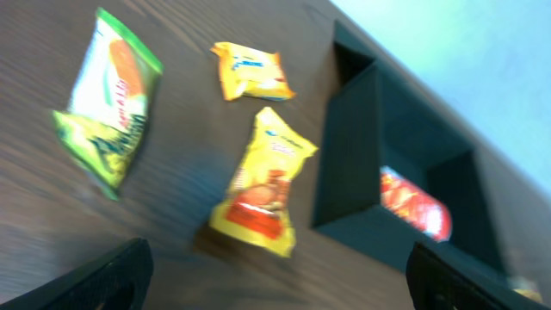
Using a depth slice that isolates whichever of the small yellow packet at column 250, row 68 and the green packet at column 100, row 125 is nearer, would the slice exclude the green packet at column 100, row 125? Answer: no
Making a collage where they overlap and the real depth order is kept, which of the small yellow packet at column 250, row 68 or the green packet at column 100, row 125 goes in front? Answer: the green packet
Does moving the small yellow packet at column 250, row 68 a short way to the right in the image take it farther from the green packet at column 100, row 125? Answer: yes
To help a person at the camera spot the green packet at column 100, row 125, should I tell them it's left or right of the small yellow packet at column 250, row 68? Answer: left
